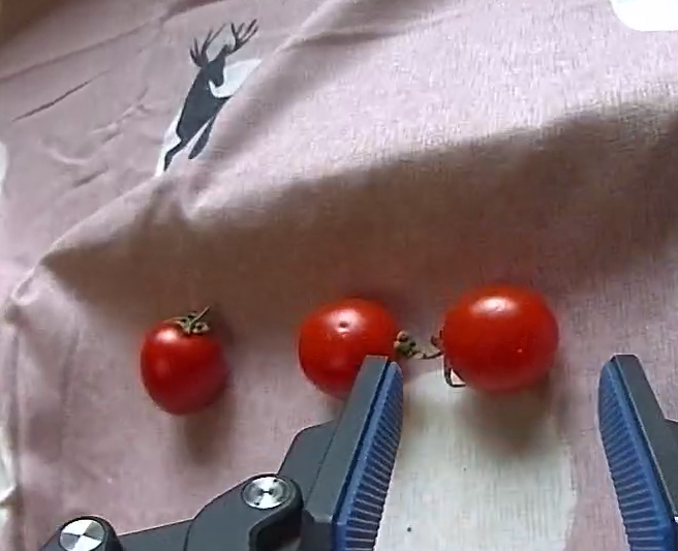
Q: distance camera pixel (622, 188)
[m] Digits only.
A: 0.145
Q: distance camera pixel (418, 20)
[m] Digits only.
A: 0.208
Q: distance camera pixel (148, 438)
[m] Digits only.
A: 0.218
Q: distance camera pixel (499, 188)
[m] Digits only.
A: 0.159
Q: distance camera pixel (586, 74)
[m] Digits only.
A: 0.153
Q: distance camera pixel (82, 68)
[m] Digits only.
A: 0.333
